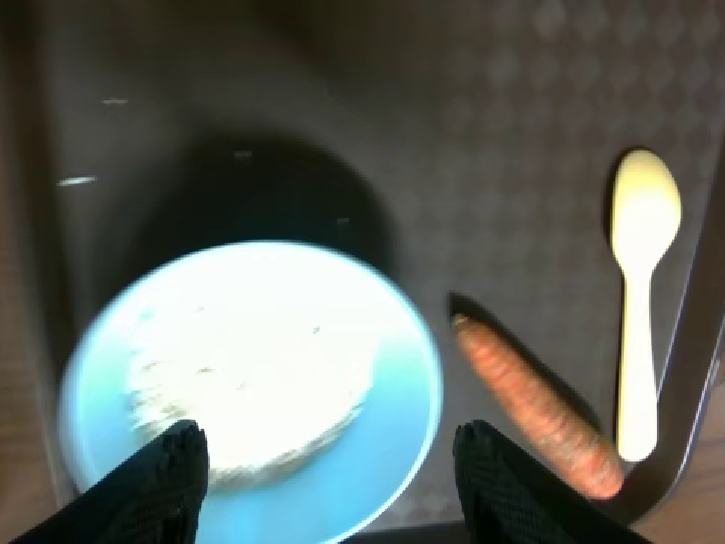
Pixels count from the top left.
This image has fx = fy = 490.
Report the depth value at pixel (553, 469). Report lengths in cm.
25.0 centimetres
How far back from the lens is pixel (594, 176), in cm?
21.6 centimetres
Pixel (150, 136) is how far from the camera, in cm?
16.8 centimetres
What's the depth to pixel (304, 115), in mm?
179 millimetres
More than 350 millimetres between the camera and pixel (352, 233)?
nope
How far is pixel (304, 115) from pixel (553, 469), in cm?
20.7 centimetres
